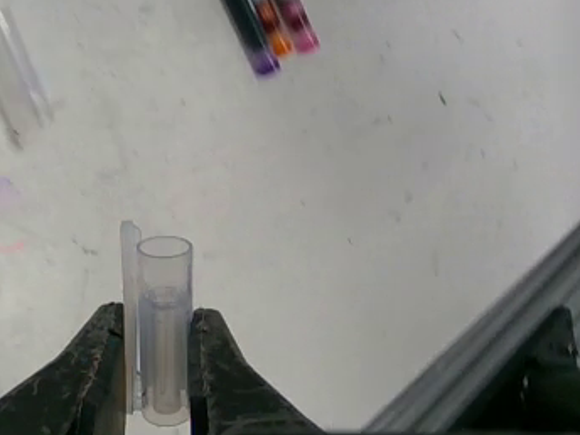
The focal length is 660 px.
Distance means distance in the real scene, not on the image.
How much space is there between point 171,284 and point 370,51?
0.277m

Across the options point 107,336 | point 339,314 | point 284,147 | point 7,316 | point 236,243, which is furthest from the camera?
point 339,314

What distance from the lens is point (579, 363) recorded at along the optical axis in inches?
24.50

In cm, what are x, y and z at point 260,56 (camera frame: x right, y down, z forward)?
(-1.4, -7.1, 29.8)

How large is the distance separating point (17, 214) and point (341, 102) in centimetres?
19.1

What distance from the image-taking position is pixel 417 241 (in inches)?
16.22

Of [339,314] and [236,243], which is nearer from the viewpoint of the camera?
[236,243]

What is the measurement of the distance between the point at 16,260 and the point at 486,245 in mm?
352

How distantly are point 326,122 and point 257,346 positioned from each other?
119mm

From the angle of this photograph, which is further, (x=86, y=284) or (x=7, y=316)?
(x=86, y=284)

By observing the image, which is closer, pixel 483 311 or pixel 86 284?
pixel 86 284

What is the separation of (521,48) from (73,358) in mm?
487

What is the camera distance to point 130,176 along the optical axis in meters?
0.250

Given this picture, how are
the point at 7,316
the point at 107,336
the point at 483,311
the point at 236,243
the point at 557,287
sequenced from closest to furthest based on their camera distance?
the point at 107,336, the point at 7,316, the point at 236,243, the point at 483,311, the point at 557,287

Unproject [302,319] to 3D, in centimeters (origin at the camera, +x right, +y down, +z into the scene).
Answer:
(0.6, 5.0, 32.9)

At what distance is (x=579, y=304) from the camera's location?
0.623m

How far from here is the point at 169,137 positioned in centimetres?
26.4

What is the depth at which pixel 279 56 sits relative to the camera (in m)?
0.316

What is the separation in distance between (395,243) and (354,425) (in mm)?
105

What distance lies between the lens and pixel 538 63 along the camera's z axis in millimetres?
547

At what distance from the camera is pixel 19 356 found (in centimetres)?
21.3

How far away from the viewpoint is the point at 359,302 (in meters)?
0.367

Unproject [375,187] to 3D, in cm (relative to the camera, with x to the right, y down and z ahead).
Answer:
(4.5, -1.6, 37.7)
